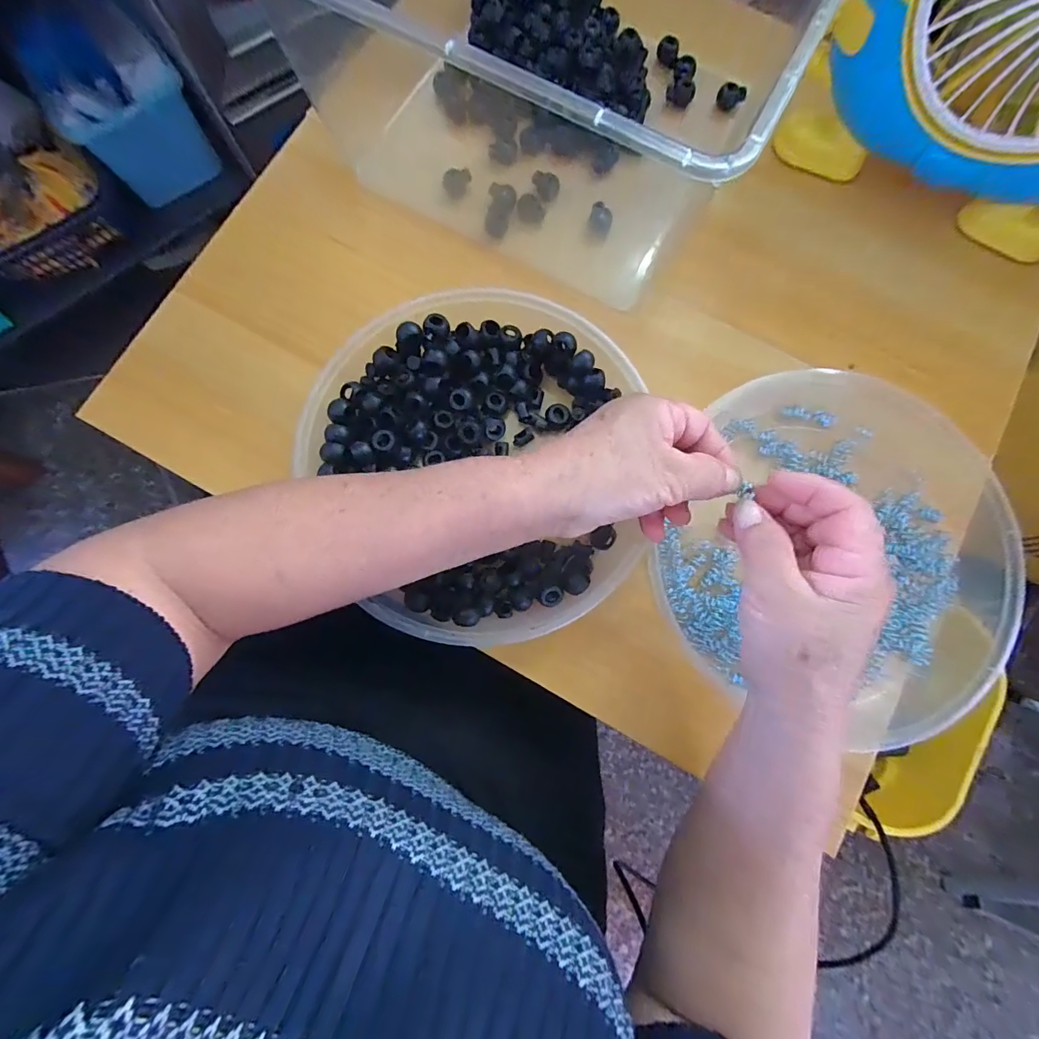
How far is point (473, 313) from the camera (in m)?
0.29
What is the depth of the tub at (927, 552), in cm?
32.3
